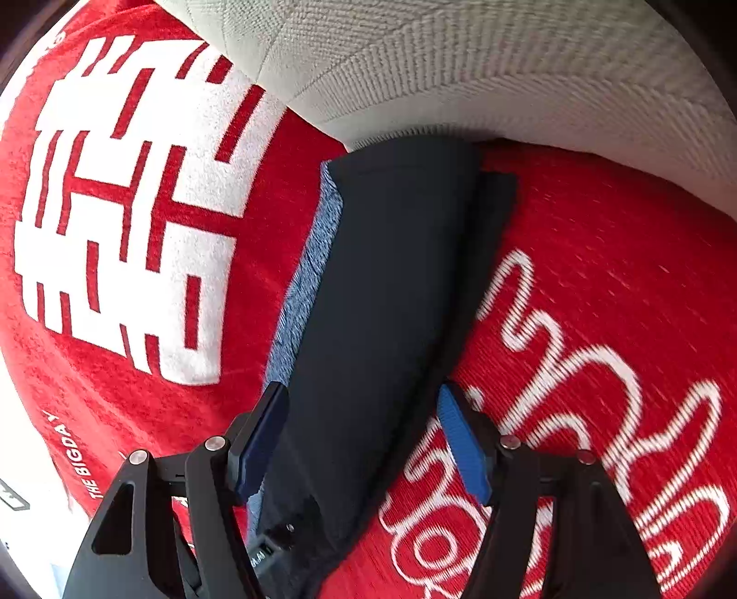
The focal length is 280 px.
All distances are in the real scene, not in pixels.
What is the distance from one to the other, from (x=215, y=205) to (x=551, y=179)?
0.248m

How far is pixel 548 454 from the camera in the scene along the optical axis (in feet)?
0.224

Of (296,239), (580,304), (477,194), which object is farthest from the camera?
(296,239)

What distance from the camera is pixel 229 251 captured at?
240mm

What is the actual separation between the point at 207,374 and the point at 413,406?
10.04 inches

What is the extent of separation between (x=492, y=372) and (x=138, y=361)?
0.332 m

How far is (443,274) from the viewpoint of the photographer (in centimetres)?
11.2

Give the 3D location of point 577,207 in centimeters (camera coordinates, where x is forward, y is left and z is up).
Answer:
(7.8, -8.0, 3.9)

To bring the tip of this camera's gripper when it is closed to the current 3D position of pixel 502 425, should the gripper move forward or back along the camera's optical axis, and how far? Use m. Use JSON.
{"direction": "back", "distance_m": 0.035}

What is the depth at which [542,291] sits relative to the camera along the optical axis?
0.089 meters

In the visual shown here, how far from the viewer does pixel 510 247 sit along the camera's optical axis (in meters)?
0.102

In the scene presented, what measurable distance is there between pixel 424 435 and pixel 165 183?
0.903 ft

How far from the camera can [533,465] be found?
0.061m

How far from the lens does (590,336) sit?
7.2cm

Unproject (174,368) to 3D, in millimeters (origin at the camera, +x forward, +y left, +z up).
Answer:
(262, 209, -63)

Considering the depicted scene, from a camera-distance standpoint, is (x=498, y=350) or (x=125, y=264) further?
(x=125, y=264)

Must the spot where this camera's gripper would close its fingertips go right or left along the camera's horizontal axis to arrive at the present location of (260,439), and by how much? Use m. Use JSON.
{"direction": "left", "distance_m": 0.035}

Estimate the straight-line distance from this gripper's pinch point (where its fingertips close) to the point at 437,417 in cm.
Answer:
3.6

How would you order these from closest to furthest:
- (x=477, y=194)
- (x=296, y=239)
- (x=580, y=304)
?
(x=580, y=304), (x=477, y=194), (x=296, y=239)

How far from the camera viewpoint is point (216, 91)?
164 millimetres

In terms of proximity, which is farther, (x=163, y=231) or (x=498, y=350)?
(x=163, y=231)

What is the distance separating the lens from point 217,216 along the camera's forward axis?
221mm

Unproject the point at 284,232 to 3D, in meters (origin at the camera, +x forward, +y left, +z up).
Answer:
(0.255, 0.074, 0.076)

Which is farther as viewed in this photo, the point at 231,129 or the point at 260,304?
the point at 260,304

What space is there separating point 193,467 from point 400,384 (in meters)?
0.091

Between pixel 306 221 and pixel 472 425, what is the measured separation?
0.230 meters

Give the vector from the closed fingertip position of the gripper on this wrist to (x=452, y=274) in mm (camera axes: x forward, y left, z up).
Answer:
(-16, -36, 52)
